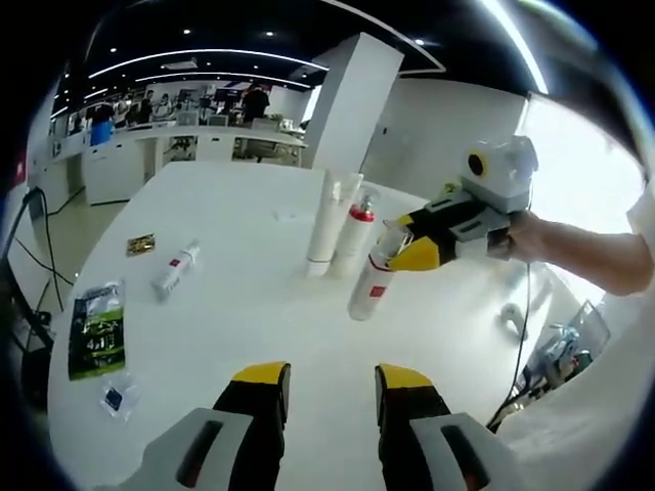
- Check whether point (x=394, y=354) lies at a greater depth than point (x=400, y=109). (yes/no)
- no
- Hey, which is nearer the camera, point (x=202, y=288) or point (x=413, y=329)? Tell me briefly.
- It looks like point (x=202, y=288) is nearer.
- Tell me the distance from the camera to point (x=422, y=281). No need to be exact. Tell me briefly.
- 483 millimetres or so.
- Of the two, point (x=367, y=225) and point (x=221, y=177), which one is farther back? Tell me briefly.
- Point (x=221, y=177) is farther.
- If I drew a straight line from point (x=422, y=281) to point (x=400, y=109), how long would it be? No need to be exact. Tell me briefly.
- Just about 3334 millimetres.
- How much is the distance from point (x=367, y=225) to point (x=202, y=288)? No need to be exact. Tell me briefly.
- Looks like 277 millimetres.
